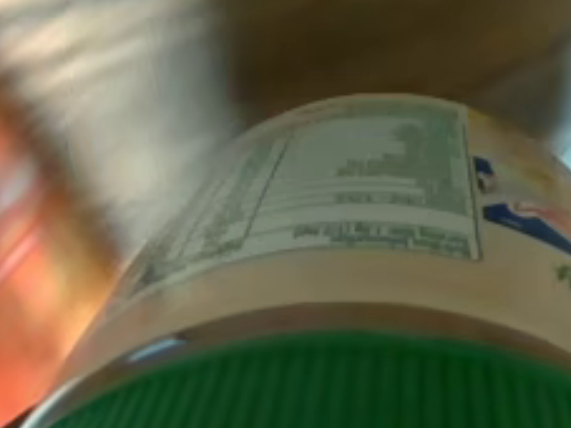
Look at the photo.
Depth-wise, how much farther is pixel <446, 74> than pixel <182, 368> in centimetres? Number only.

6.3

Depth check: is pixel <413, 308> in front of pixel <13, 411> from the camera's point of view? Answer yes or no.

yes

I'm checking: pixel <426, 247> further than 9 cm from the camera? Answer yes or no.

no

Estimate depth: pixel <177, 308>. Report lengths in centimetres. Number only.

7.2

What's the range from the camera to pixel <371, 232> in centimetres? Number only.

7.4

